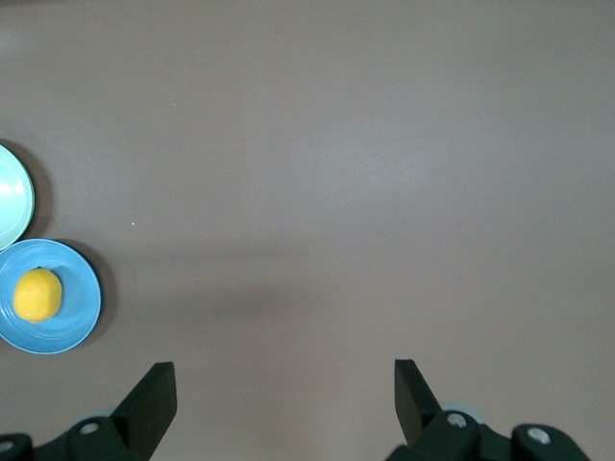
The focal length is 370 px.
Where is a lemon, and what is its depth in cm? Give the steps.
Pixel: (39, 293)
Endpoints: (37, 268), (37, 322)
Span in pixels = 322 − 268 = 54 px
Physical span ≈ 8.6 cm
Depth = focal length × physical span ÷ span in pixels = 370 × 8.6 ÷ 54 = 58.9 cm
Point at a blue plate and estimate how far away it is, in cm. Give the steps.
Pixel: (76, 316)
Endpoints: (50, 240), (50, 353)
Span in pixels = 353 − 240 = 113 px
Physical span ≈ 19.4 cm
Depth = focal length × physical span ÷ span in pixels = 370 × 19.4 ÷ 113 = 63.5 cm
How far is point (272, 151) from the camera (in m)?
0.613
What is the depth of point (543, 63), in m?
0.595
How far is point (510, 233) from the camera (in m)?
0.622
